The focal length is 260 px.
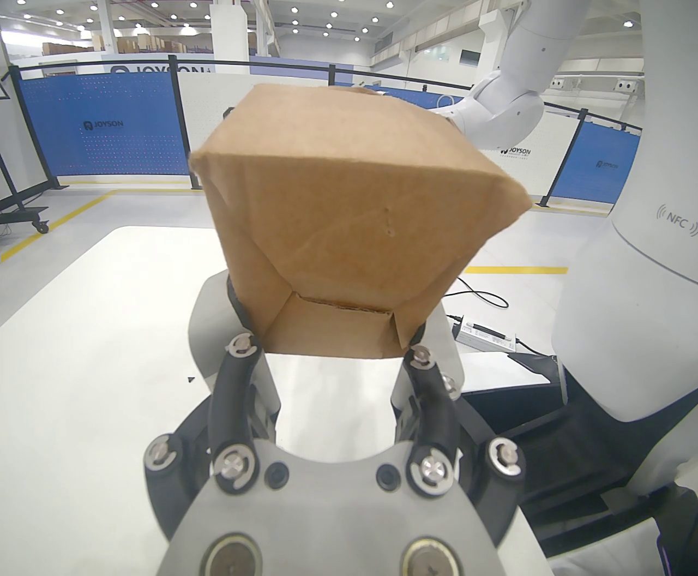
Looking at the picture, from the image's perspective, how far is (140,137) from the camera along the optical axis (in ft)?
8.105

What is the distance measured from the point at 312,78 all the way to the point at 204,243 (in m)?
2.632

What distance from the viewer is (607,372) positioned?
0.274m

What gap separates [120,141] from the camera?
97.21 inches

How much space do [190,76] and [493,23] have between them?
4.900 metres

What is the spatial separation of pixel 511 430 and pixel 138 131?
11.621 ft

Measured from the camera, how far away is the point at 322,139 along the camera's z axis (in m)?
0.062

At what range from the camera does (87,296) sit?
0.383 m

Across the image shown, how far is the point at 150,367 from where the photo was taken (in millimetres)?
299

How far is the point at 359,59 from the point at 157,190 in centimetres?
527.3

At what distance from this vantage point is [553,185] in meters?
3.158

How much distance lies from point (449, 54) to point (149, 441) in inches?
262.43

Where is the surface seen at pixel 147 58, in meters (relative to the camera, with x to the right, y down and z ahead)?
(-1.750, -2.211, 2.244)

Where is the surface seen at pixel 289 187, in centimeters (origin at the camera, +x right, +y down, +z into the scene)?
(-1.0, -2.4, 6.0)

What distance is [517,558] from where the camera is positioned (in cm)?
18.9

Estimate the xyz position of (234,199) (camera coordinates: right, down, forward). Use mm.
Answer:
(-24, -23, 63)

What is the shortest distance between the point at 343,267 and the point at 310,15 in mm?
7302

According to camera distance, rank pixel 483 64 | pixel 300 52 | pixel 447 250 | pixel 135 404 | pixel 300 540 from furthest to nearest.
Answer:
pixel 300 52 > pixel 483 64 > pixel 135 404 > pixel 447 250 > pixel 300 540

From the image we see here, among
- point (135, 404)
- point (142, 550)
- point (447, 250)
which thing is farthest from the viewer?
point (135, 404)

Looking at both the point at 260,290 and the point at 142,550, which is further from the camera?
the point at 142,550

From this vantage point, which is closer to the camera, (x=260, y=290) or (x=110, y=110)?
(x=260, y=290)

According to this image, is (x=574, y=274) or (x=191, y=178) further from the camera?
(x=191, y=178)

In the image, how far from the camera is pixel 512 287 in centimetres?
168.0
